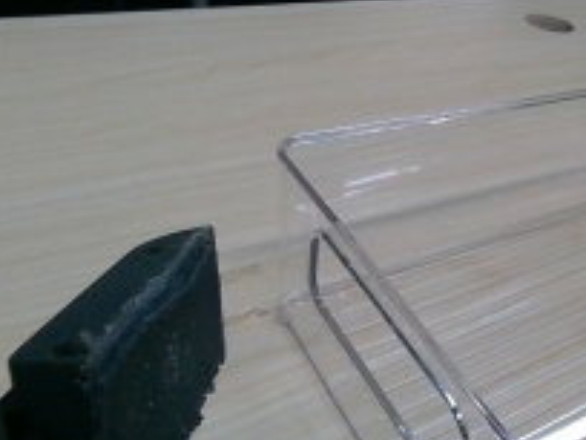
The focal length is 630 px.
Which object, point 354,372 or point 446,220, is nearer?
point 354,372

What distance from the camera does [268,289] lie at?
282 mm

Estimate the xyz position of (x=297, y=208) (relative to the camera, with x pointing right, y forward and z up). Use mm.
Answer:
(2, 228, 4)

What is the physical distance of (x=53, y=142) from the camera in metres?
0.366

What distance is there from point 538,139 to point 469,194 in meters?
0.089

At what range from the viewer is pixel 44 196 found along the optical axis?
1.076 ft

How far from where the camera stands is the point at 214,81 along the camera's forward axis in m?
0.433

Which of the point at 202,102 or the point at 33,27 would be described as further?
the point at 33,27

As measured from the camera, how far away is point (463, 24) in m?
0.551

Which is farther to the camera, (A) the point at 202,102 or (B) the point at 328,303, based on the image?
(A) the point at 202,102

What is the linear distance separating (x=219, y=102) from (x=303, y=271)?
192 mm

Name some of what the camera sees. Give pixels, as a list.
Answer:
- clear plastic box (550, 309)

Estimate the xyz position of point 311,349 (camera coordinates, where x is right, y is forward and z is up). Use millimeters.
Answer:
(8, 255, -52)

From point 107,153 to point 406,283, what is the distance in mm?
179

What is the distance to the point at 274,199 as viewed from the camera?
0.333 m

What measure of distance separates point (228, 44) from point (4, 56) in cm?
14.3

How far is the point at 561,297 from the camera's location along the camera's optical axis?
281 millimetres

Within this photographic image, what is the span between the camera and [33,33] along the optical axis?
18.63 inches
